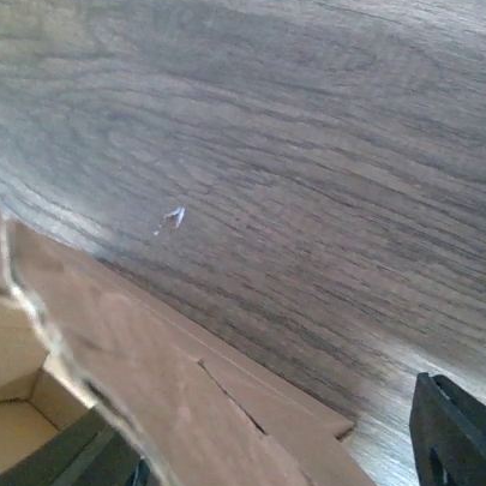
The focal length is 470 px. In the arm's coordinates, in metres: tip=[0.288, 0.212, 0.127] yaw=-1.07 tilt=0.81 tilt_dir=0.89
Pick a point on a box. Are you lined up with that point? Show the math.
Box: pixel (22, 376)
Where the gripper would land, going straight down: (391, 389)
Offset right in the image ~ -0.204 m
Offset up in the image ~ 0.004 m
Image right, in the arm's axes = (cos(yaw), sin(yaw)) = (cos(-1.07), sin(-1.07)) = (0.480, -0.877)
Image up, in the arm's axes = (-sin(yaw), cos(yaw)) = (0.877, 0.480)
Move = offset right * image right + offset up * image up = -0.204 * (0.480, -0.877) + 0.004 * (0.877, 0.480) = (-0.094, 0.181) m
New position = tip + move = (0.288, 0.212) + (-0.094, 0.181) = (0.194, 0.393) m
Distance to move = sqrt((-0.094)**2 + 0.181**2) = 0.204 m
Lined up (within 0.02 m)? 0.204 >= 0.02, so no
